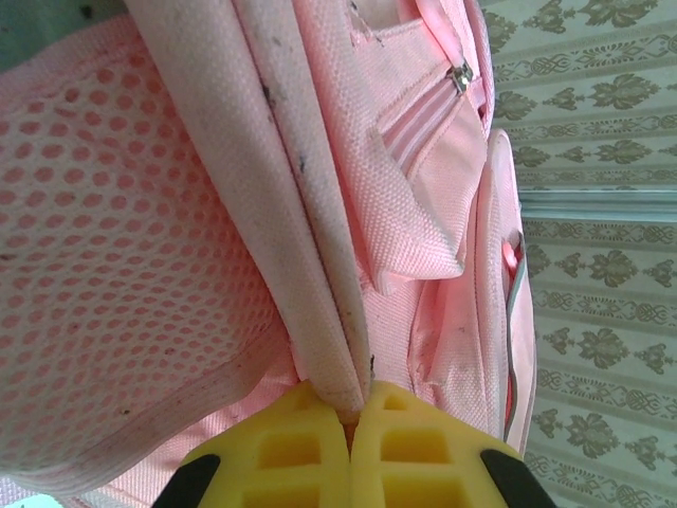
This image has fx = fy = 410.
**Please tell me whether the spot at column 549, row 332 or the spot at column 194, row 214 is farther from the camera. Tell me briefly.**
Farther: the spot at column 549, row 332

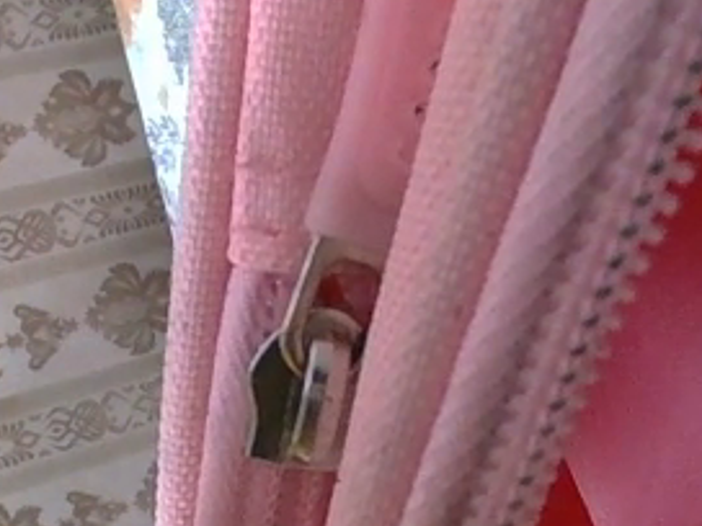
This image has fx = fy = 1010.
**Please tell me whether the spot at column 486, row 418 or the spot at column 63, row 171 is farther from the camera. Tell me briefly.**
Farther: the spot at column 63, row 171

